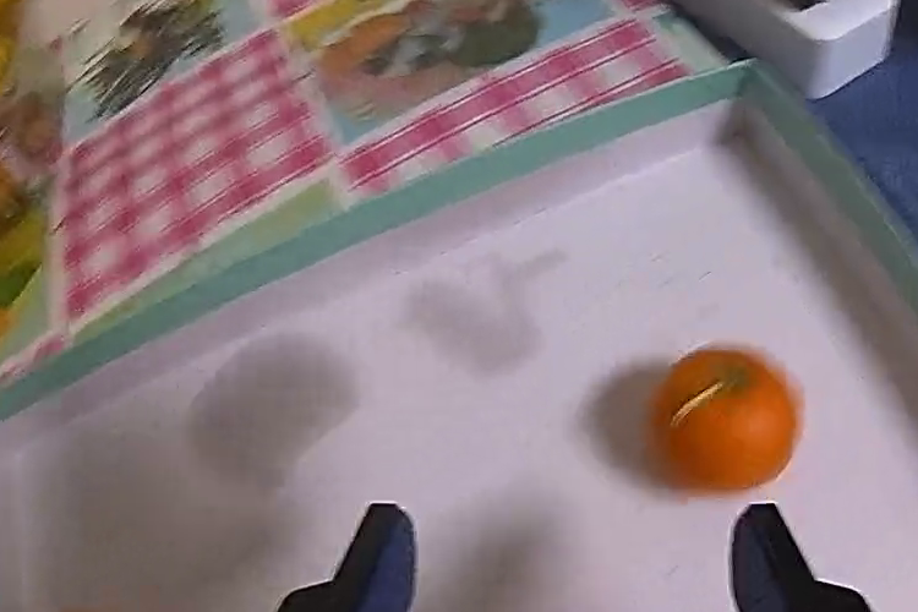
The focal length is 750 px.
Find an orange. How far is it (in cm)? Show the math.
Position in the image: (723, 408)
Opposite edges: (650, 418), (798, 418)
Apparent span = 798 - 650 = 148 px
Physical span ~ 3.4 cm
Distance = focal length * physical span / apparent span = 750 * 3.4 / 148 = 17.2 cm
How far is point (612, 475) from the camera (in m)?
0.19
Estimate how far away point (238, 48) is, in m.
0.31
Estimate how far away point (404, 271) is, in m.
0.23
